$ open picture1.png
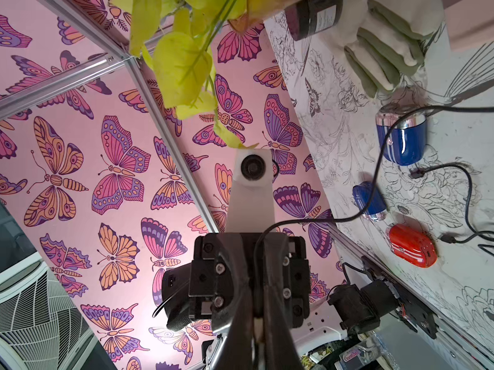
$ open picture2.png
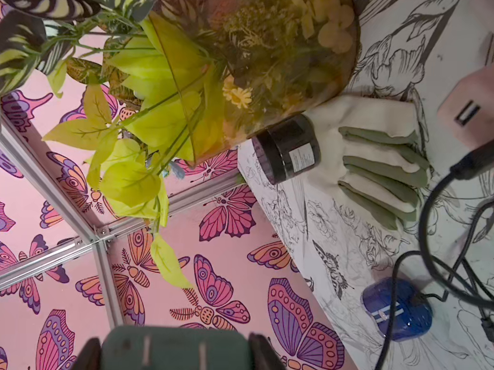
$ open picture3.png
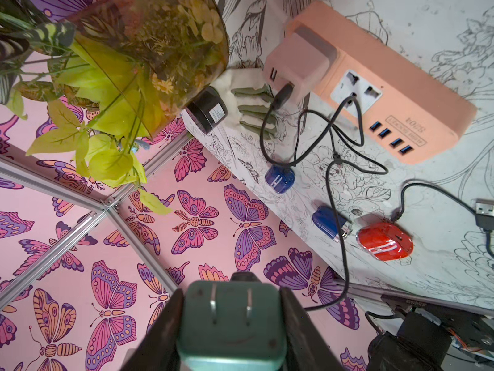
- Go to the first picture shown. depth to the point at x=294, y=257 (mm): 194
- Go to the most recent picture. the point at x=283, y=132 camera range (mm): 353
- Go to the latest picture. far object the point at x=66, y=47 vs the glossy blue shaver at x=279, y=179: glossy blue shaver at x=279, y=179
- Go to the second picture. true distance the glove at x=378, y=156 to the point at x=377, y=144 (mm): 11
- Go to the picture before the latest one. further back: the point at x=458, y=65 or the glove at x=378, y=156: glove at x=378, y=156
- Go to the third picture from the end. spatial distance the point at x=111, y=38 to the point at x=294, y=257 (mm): 655
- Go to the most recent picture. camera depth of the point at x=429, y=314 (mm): 403
